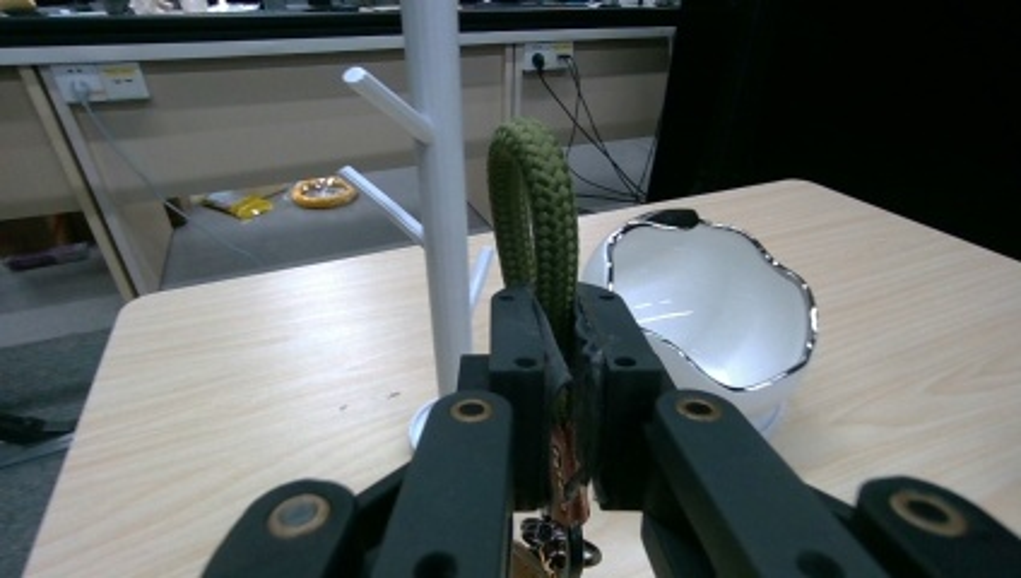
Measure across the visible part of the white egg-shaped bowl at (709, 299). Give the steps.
Real span ≈ 12.7 cm
Edges: (598, 245), (808, 363)
Span in pixels = √((808 − 598)² + (363 − 245)²) = 241 px
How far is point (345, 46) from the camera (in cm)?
130.7
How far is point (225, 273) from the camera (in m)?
1.660
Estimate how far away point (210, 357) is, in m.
0.377
